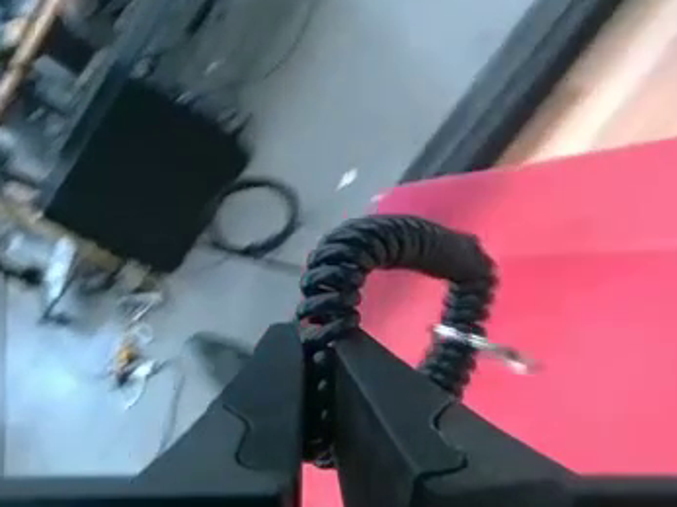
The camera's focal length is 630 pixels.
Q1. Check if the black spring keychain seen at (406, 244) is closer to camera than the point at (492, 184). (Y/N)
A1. Y.

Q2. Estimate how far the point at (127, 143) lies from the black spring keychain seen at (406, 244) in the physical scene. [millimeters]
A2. 2148 mm.

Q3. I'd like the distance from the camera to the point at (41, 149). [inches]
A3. 102 in.

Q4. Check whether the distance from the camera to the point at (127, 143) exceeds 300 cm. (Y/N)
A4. N.

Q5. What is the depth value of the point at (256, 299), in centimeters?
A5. 193 cm.

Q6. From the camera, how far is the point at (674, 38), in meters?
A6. 0.33 m.

